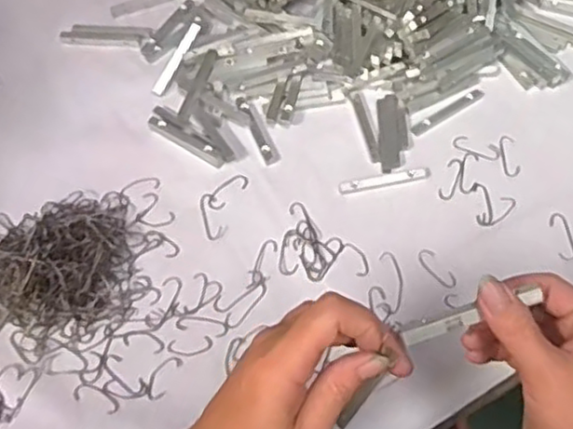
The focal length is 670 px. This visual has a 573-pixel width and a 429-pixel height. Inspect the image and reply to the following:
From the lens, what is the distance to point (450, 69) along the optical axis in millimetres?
599

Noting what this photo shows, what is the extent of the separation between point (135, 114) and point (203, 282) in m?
0.177

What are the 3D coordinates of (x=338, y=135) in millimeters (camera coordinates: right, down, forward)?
(51, -73, 608)

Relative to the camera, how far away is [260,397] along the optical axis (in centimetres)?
32.6

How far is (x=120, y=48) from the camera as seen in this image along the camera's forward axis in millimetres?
672

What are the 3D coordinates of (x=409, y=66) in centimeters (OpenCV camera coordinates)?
(11.8, -14.1, 61.4)

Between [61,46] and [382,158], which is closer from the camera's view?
[382,158]

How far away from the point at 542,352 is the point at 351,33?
40.2 centimetres

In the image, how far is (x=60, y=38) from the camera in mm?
683

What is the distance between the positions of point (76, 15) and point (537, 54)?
459mm

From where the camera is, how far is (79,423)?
524 mm

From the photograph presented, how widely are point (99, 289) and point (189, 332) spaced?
8.2cm

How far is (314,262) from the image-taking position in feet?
1.826

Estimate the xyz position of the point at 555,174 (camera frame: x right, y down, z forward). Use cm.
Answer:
(24.2, -3.6, 56.7)

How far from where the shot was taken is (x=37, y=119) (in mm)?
648

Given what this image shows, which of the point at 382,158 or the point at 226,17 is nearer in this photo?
the point at 382,158

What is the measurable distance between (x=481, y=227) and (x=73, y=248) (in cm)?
32.9

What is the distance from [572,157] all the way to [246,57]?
0.318 meters

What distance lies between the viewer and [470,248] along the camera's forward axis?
545mm

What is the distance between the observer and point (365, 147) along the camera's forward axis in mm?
599
